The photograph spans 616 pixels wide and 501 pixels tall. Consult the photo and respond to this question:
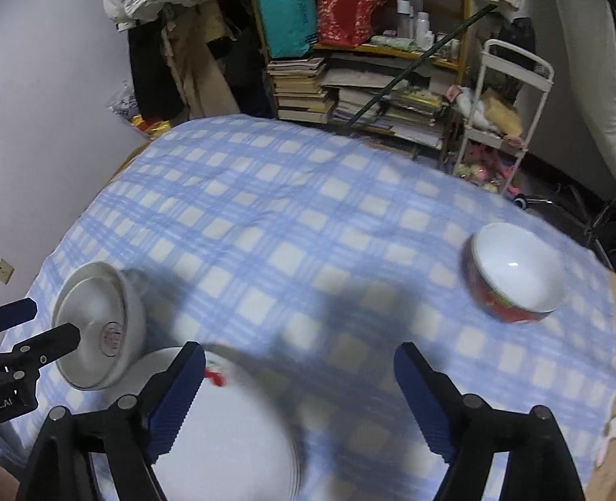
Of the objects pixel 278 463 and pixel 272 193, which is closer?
pixel 278 463

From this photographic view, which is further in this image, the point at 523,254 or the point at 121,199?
the point at 121,199

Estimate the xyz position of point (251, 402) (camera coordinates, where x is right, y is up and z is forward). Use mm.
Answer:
(-46, -124, 197)

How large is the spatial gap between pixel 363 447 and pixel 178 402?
170 mm

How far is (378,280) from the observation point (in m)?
0.25

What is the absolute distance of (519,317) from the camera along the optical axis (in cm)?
17.3

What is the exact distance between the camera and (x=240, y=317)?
246mm

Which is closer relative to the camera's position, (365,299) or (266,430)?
(266,430)

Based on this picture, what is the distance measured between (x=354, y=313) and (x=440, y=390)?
0.547 feet

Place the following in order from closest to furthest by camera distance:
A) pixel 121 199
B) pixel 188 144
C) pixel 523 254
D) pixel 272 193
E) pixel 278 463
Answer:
pixel 278 463 → pixel 523 254 → pixel 272 193 → pixel 121 199 → pixel 188 144

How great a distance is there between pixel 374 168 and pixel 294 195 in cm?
11.4

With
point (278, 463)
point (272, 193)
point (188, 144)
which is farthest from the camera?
point (188, 144)

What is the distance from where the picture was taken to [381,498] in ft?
0.48

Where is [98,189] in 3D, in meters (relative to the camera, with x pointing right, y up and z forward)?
(-0.958, 0.304, 0.973)

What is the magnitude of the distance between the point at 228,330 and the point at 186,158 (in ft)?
1.02

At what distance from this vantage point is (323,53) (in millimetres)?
802

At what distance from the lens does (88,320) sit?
237mm

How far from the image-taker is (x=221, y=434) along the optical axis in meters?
0.19

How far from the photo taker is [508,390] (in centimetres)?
17.6

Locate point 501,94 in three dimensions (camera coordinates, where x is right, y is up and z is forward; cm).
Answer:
(63.1, 52.6, 61.9)

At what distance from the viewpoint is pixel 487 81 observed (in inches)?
24.54

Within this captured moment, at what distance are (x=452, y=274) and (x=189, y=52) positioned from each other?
3.603ft

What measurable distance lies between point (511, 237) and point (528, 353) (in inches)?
4.73
